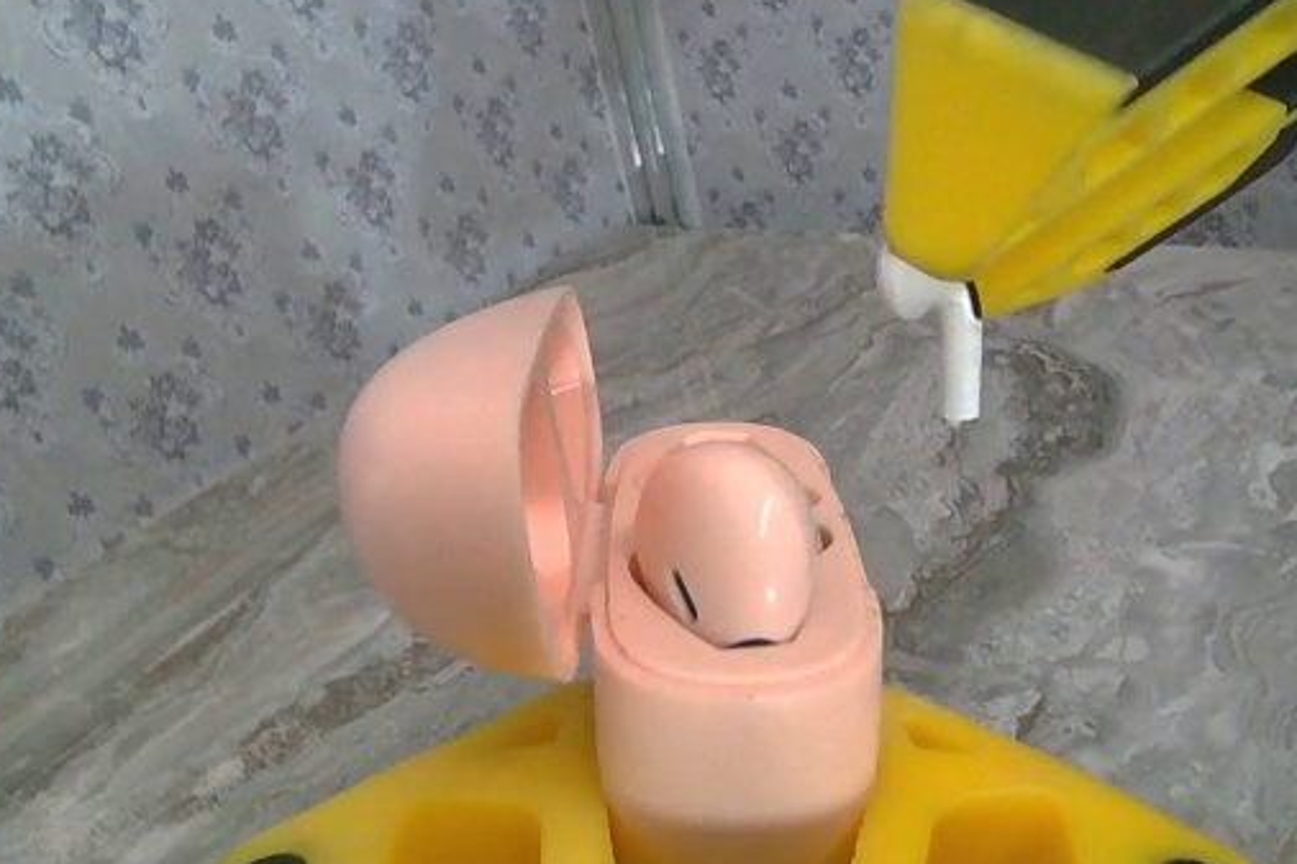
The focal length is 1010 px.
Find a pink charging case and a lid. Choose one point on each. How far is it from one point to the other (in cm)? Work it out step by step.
Pink charging case: pixel (488, 524), depth ~ 6.6 cm
Lid: pixel (472, 447), depth ~ 6.8 cm
Offset in the image plane ~ 0.5 cm
Depth offset = 6.8 - 6.6 = 0.2 cm
Total distance = sqrt(offset in the image plane**2 + depth offset**2) = sqrt(0.5**2 + 0.2**2) = 0.5 cm
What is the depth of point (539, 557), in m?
0.072
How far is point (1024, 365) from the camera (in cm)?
48.7
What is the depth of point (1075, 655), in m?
0.320
